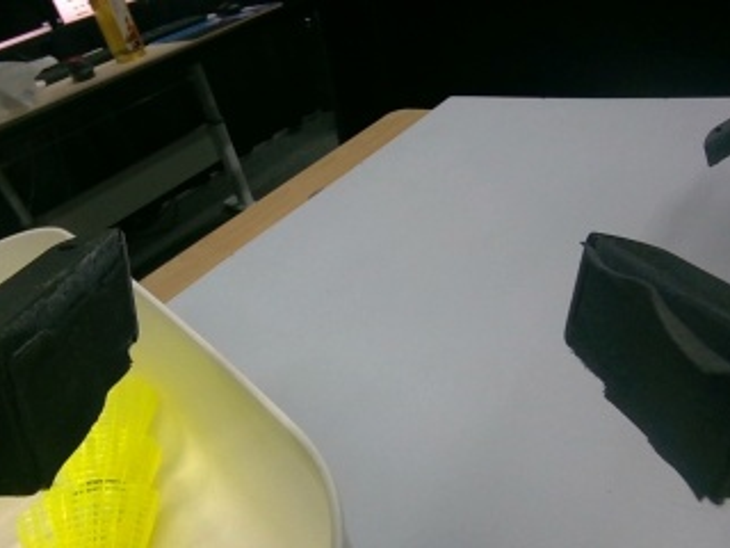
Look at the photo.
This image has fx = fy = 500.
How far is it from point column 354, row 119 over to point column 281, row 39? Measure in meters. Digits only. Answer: 1.00
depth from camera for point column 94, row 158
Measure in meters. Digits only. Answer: 1.68
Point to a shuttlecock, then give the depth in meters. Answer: column 106, row 485, 0.24 m
